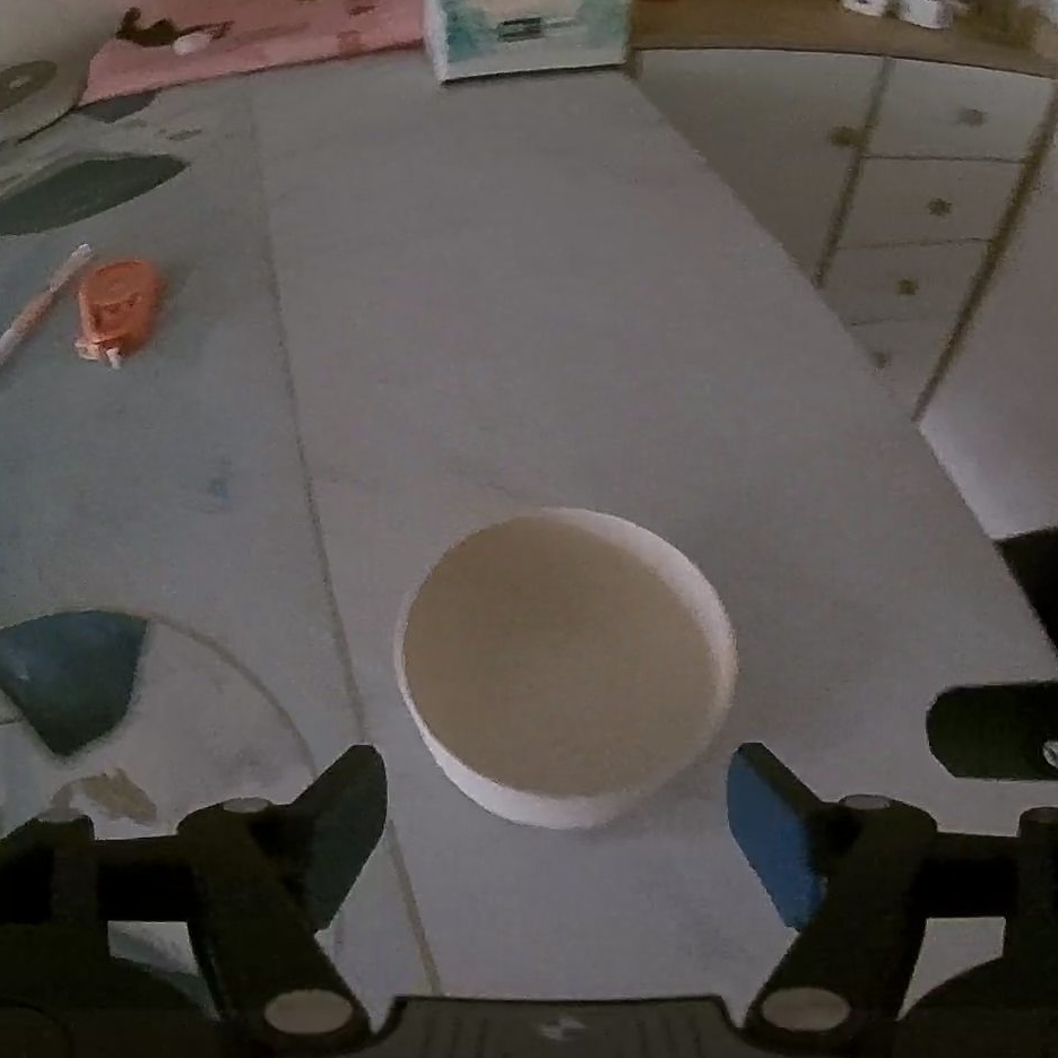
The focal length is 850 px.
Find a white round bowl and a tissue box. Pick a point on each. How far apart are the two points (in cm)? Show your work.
White round bowl: at (564, 651), depth ~ 30.4 cm
Tissue box: at (532, 18), depth ~ 59.4 cm
Gap across the image ~ 47.8 cm
Depth gap = 59.4 - 30.4 = 29.0 cm
Straight-line distance = sqrt(gap across the image**2 + depth gap**2) = sqrt(47.8**2 + 29.0**2) = 55.9 cm
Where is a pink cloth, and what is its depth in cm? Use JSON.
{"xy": [257, 28], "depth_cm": 69.8}
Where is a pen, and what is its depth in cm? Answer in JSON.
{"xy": [31, 314], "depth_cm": 44.5}
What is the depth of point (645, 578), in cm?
31.1
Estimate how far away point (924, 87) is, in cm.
77.5
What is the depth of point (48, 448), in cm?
39.4
